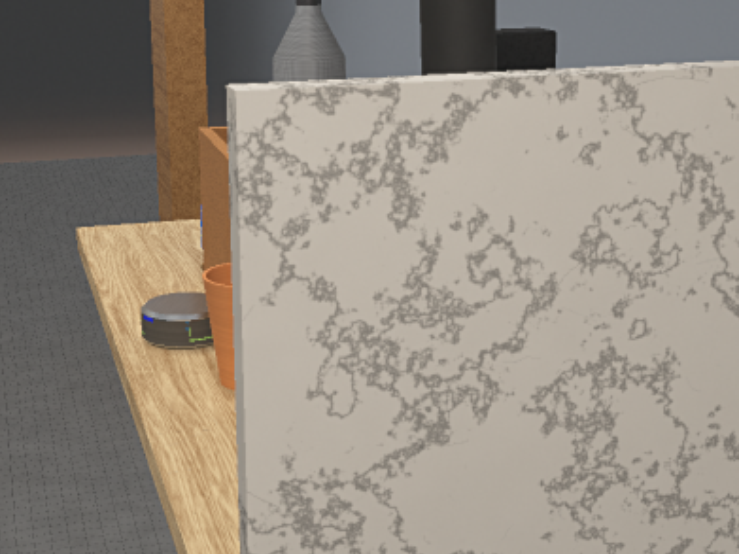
Estimate depth: the can at (x=176, y=322). Roughly is fine. About 4 feet.
So how far away from us is the spot at pixel (x=171, y=214) in this picture? Roughly is fine. About 9 feet.
How far does the camera sit from the spot at pixel (x=738, y=380)? Roughly is fine. About 2 feet.
What's the depth to the spot at pixel (x=172, y=307)? Roughly is fine. About 4 feet.
